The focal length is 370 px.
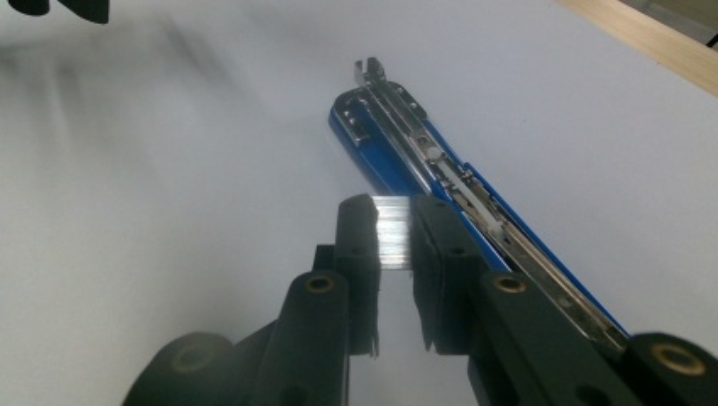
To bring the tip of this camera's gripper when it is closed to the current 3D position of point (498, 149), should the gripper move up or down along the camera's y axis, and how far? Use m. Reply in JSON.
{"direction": "up", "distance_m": 0.041}

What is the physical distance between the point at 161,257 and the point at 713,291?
28.8 cm

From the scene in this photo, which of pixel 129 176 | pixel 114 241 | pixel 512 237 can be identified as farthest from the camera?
pixel 129 176

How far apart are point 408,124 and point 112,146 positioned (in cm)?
20.0

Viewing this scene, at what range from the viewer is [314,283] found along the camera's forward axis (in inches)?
2.82

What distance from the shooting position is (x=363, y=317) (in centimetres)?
7.6

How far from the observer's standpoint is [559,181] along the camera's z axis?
228 millimetres

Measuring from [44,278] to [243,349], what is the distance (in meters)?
0.20

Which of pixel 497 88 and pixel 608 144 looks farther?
pixel 497 88

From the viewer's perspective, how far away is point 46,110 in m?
0.27

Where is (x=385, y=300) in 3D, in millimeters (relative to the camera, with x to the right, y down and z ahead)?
(13, 49, 185)

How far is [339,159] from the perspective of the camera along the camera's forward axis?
0.784ft

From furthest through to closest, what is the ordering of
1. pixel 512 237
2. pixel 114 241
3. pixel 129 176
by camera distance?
pixel 129 176, pixel 114 241, pixel 512 237

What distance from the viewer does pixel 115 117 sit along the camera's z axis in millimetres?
266

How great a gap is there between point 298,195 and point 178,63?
0.578ft

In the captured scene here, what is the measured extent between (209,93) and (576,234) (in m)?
0.27

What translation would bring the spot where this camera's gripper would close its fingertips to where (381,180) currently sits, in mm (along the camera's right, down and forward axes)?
(5, -20, 106)

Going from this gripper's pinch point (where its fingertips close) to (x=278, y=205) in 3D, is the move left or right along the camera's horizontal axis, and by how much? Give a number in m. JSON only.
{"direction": "left", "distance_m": 0.056}

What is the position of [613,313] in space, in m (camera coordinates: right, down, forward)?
(0.126, 0.055, 0.180)

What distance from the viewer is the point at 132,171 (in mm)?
236

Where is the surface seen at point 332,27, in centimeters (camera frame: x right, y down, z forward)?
(-2.3, -15.7, 33.0)

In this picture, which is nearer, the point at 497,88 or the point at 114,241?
the point at 114,241

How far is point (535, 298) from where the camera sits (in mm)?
65

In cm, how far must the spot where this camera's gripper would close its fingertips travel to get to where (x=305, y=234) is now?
10.4

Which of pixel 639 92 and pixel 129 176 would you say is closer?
pixel 129 176

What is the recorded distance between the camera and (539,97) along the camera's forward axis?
27.3cm

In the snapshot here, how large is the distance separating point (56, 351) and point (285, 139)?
16.6 centimetres
